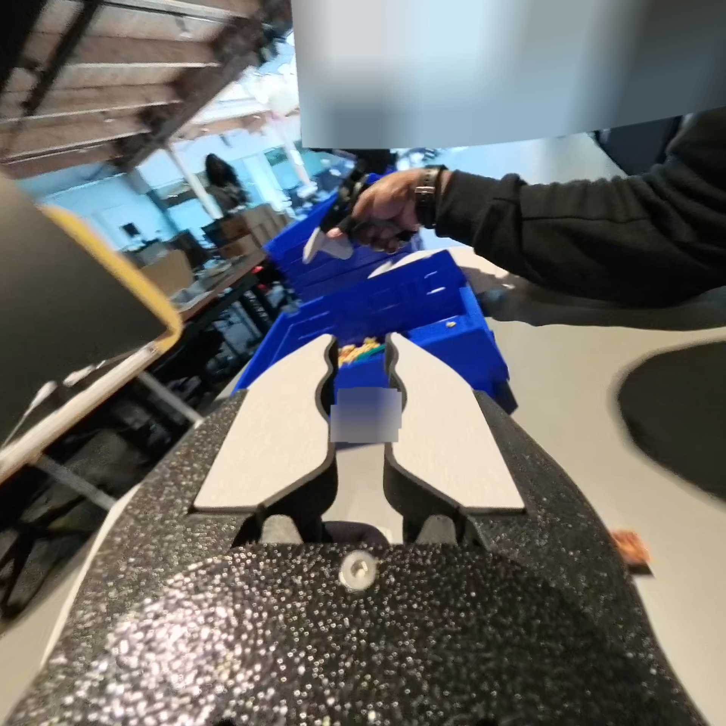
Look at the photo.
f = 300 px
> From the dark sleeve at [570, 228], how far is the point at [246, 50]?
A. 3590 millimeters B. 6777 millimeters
B
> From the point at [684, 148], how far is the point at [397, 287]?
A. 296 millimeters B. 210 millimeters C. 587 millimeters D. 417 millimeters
A
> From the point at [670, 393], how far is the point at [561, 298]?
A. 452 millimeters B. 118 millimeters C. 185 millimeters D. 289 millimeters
C
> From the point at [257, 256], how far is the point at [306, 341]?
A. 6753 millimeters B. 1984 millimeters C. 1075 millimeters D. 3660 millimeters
B
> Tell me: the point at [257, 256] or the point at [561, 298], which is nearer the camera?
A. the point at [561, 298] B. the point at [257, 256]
A
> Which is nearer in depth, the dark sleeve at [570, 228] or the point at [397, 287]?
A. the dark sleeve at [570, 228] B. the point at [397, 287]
A
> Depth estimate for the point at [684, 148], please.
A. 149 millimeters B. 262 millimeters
B
